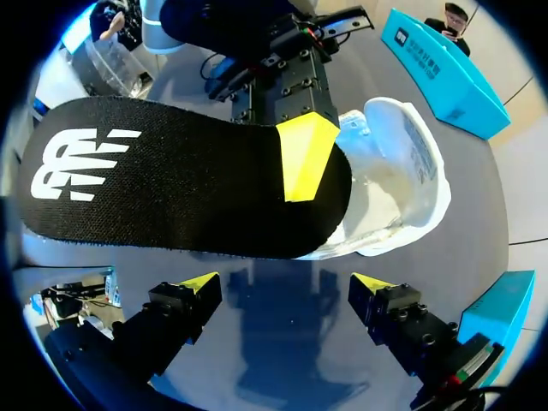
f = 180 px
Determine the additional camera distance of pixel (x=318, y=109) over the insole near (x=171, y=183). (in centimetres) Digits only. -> 2.2
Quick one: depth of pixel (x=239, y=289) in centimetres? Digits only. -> 19.8
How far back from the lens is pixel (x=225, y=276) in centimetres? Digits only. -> 20.1
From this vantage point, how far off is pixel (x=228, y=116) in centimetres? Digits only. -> 23.9
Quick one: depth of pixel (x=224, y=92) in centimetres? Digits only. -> 11.2
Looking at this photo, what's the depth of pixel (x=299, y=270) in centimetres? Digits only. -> 20.2
